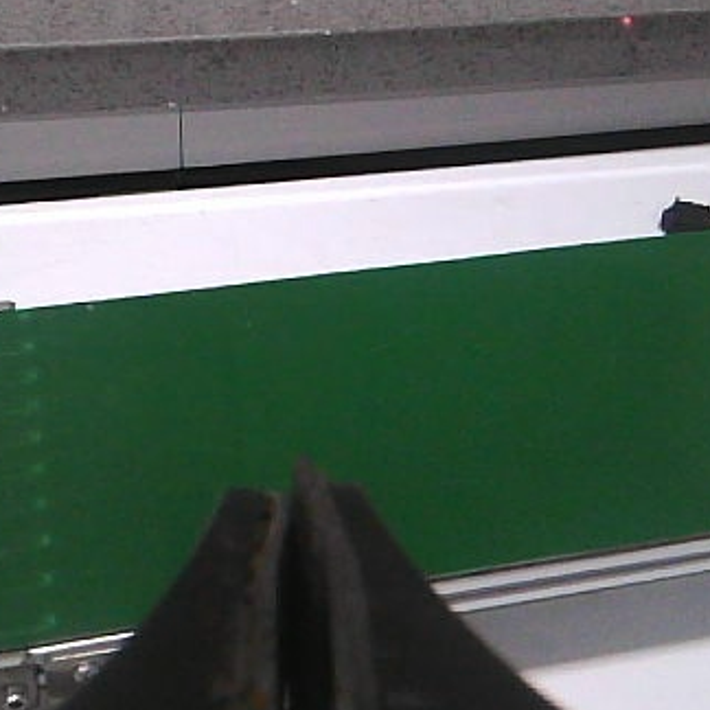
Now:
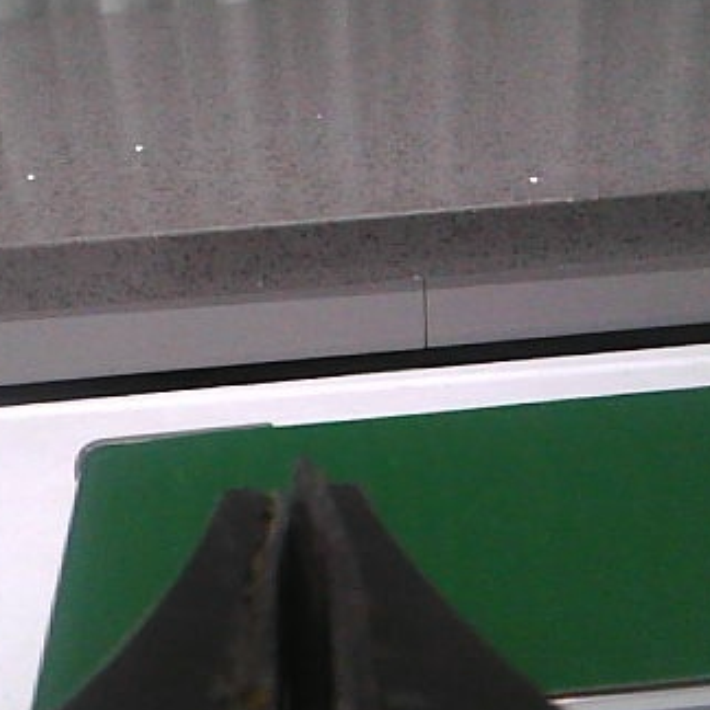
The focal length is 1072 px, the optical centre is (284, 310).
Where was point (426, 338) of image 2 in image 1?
[181, 159]
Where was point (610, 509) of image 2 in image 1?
[332, 400]
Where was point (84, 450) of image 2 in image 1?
out of view
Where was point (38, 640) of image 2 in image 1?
out of view
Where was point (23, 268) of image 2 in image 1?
out of view
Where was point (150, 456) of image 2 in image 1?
out of view
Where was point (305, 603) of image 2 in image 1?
on the gripper
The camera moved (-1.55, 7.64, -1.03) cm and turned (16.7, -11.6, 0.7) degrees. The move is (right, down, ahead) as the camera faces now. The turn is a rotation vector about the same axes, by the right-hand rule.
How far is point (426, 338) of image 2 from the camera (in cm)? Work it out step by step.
Same point in image 1: (181, 159)
Lens distortion: small
Without the rotation = (181, 159) rotated by (-16.7, 11.6, -0.7) degrees = (400, 475)
Parallax in y = 475 - 338 = 137 px
Pixels from centre = 475 - 310 = 165 px
Depth = (focal length · move down - pixels from centre · move ahead) / parallax = (1072 · 7.64 - 165 · (-1.03)) / 137 = (8190.08 - (-169.95)) / 137 = 8360.03 / 137 = 61.0 cm
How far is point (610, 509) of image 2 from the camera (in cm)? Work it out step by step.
Same point in image 1: (332, 400)
Lens distortion: small
Without the rotation = (332, 400) rotated by (-16.7, 11.6, -0.7) degrees = (571, 740)
Parallax in y = 740 - 509 = 231 px
Pixels from centre = 740 - 310 = 430 px
Depth = (focal length · move down - pixels from centre · move ahead) / parallax = (1072 · 7.64 - 430 · (-1.03)) / 231 = (8190.08 - (-442.9)) / 231 = 8632.98 / 231 = 37.4 cm
